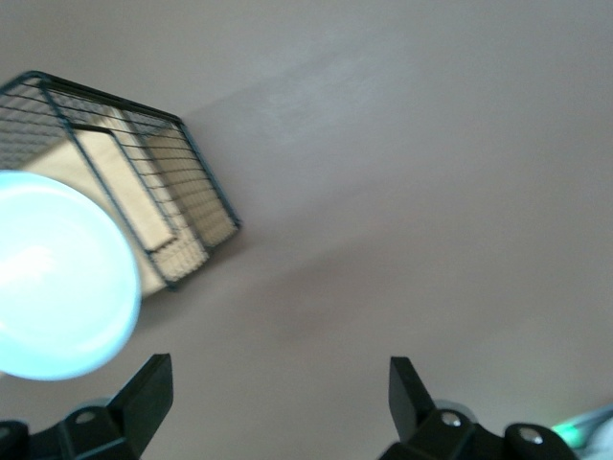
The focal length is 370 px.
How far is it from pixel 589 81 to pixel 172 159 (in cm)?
49.8

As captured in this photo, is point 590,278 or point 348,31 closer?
point 348,31

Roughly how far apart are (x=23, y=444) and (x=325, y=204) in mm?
401

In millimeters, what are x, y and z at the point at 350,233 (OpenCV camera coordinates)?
(54, 2, 485)

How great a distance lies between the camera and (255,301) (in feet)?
1.649

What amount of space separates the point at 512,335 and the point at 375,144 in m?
0.327

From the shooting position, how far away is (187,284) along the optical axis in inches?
19.62

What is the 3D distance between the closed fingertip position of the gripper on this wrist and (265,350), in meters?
0.371

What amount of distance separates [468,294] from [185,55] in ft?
1.558

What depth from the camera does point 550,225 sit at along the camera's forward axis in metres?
0.481

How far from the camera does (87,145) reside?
30.6cm

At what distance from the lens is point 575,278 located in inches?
19.49

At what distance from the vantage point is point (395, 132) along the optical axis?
1.509 ft

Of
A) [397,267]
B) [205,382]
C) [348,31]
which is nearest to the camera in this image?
[348,31]

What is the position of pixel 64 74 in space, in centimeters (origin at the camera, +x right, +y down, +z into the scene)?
(-29.8, -19.2, 44.8)

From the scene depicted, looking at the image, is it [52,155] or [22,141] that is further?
[22,141]

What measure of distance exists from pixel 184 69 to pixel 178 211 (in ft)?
0.712

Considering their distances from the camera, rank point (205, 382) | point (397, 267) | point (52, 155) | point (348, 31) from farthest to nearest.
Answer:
point (205, 382)
point (397, 267)
point (348, 31)
point (52, 155)

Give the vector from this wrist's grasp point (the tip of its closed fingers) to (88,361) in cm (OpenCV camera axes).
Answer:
(-17.7, 5.1, 14.9)

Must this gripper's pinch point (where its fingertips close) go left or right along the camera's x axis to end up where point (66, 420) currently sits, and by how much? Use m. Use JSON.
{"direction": "left", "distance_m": 0.059}

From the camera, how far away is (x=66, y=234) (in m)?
0.305

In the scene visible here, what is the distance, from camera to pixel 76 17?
43.5cm

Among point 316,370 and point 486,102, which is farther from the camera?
point 316,370

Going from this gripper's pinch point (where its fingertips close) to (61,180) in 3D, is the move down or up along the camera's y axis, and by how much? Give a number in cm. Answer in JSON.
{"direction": "up", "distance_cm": 10.3}

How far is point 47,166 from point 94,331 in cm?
14.6

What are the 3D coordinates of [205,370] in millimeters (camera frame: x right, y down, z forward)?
(-146, 196, 522)

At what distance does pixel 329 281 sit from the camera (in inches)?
19.57
